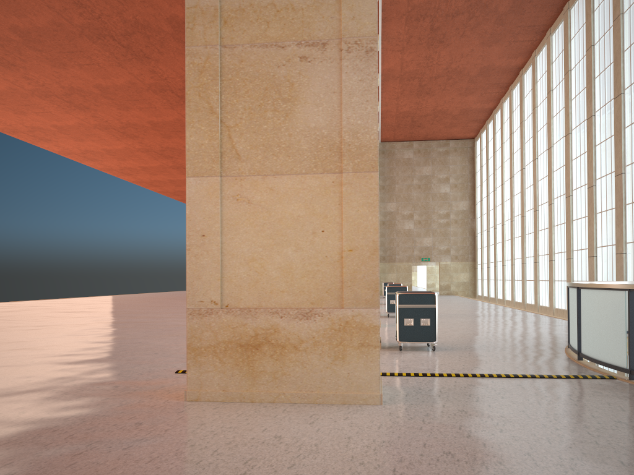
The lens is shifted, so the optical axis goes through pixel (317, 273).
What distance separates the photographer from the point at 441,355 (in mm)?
13507

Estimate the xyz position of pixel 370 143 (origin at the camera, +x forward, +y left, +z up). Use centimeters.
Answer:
(831, -81, 197)

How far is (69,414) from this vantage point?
776cm

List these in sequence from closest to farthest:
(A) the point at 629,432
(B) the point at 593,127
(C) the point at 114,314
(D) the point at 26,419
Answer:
(A) the point at 629,432, (D) the point at 26,419, (B) the point at 593,127, (C) the point at 114,314

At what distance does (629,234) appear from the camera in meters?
23.6

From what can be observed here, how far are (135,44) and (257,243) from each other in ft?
107

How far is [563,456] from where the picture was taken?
5826 mm

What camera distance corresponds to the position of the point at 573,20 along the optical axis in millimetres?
30261

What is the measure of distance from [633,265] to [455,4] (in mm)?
17560

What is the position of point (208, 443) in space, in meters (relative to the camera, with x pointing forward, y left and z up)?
(6.35, 1.25, -1.98)

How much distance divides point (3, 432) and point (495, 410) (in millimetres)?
6542

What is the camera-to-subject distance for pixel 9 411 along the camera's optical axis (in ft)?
26.2

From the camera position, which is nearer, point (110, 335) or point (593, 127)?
point (110, 335)

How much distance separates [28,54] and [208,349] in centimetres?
3746

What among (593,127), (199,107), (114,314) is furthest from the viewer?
(114,314)

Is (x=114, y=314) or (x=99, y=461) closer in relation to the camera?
(x=99, y=461)

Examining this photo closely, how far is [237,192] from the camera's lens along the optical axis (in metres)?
8.57

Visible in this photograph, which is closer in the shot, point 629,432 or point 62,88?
point 629,432

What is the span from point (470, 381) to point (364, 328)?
296 cm

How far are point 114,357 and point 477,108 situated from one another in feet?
146

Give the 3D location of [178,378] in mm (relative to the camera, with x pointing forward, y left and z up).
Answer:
(10595, 2688, -2029)

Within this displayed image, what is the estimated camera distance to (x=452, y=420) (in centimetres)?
730

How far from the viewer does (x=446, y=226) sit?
61.1 m
